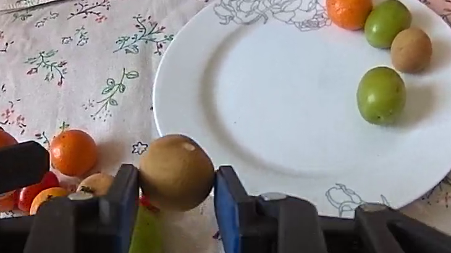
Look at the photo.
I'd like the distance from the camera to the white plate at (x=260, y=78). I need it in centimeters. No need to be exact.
Estimated at 30 cm.
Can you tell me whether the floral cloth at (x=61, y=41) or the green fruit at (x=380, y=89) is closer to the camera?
The closer one is the green fruit.
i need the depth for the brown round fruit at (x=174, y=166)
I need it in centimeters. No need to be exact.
The brown round fruit at (x=174, y=166) sits about 14 cm away.
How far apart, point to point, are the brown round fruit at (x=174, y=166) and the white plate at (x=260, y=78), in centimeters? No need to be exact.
17 cm
